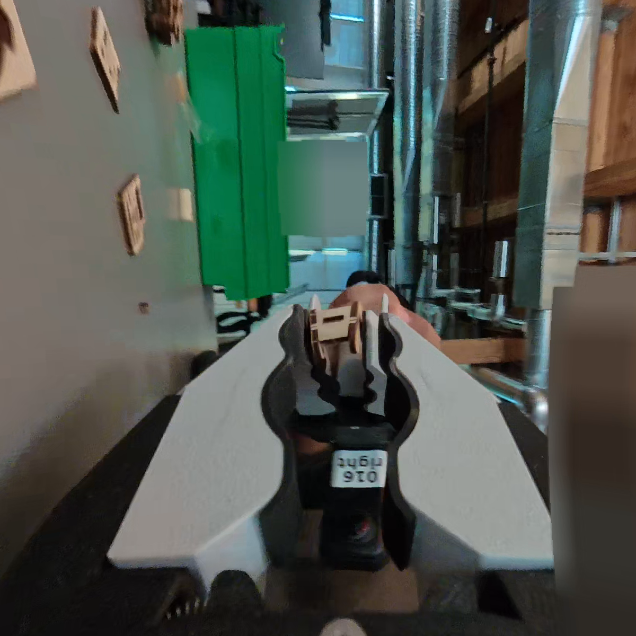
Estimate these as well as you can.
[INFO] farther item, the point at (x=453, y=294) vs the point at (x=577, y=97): The point at (x=453, y=294).
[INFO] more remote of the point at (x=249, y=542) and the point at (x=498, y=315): The point at (x=498, y=315).
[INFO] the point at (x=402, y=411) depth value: 98 millimeters.
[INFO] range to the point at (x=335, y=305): 290 millimeters.
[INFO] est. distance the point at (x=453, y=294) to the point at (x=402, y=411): 4672 millimeters.
